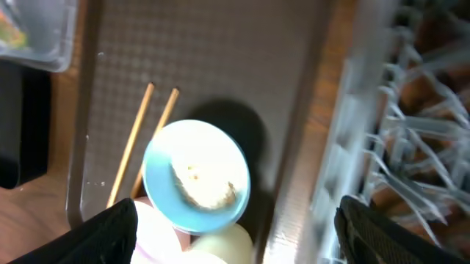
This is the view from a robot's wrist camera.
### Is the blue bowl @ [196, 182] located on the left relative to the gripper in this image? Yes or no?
Yes.

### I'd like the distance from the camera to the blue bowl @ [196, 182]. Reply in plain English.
Close to 28 cm.

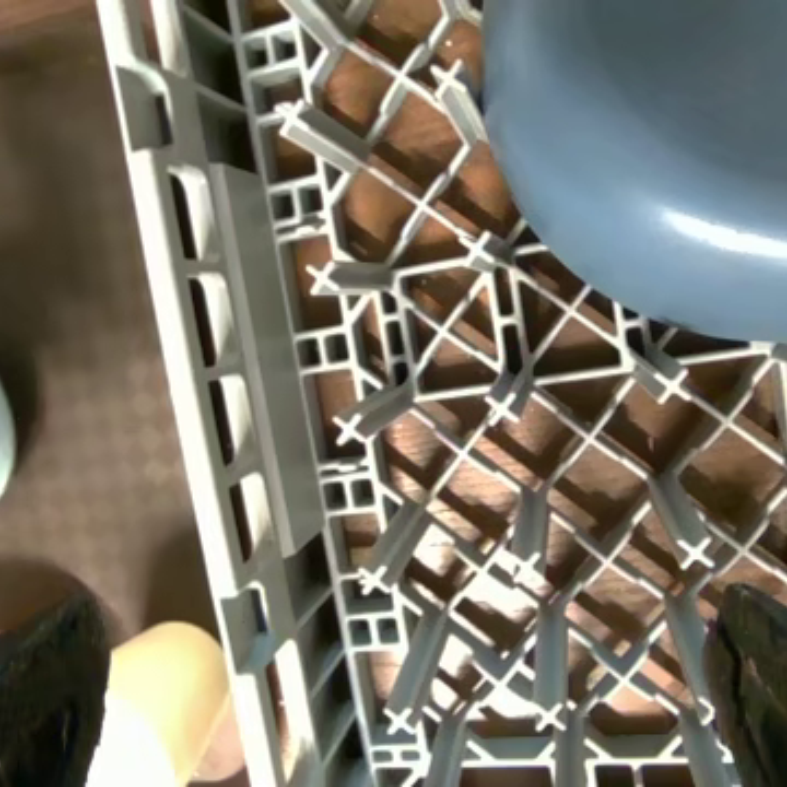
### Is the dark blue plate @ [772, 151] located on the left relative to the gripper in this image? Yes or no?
No.

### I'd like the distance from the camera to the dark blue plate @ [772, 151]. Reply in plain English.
Close to 19 cm.

